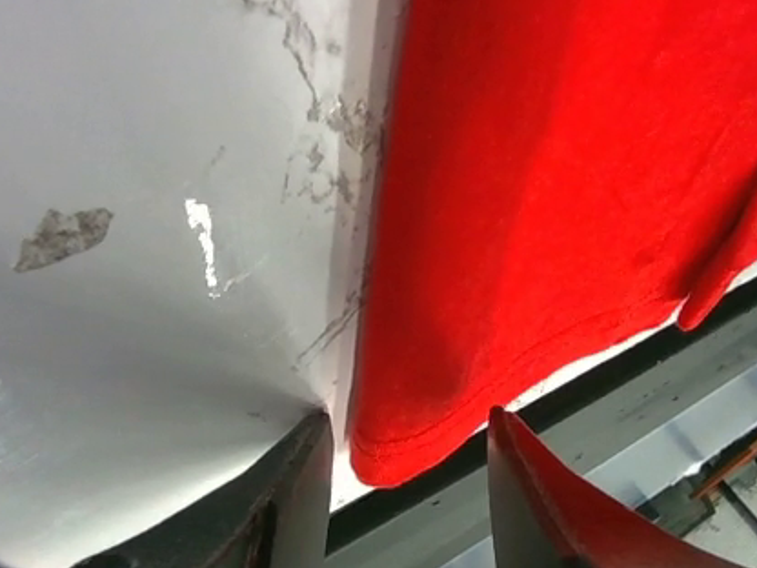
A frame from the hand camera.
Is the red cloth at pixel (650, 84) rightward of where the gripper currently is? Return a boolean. True
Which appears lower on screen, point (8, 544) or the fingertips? Point (8, 544) is lower in the photo.
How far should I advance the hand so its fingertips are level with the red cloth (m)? Along where the gripper points, the separation between its tips and the red cloth is 0.022 m.
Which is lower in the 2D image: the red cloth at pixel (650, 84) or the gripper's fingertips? The gripper's fingertips are lower in the 2D image.
